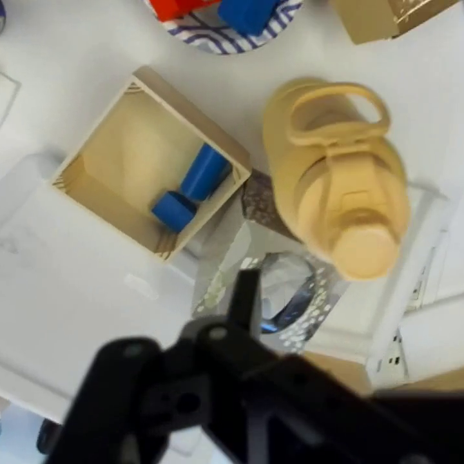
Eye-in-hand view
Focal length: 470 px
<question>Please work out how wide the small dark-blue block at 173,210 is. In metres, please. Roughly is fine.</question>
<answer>0.04 metres</answer>
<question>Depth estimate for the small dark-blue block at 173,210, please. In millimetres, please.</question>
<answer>497 millimetres</answer>
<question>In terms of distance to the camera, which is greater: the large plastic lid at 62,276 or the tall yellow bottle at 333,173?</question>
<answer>the large plastic lid</answer>
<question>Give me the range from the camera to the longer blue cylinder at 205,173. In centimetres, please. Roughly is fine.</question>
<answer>48 centimetres</answer>
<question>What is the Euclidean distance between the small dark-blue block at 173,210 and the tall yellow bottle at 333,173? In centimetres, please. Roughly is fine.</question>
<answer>26 centimetres</answer>
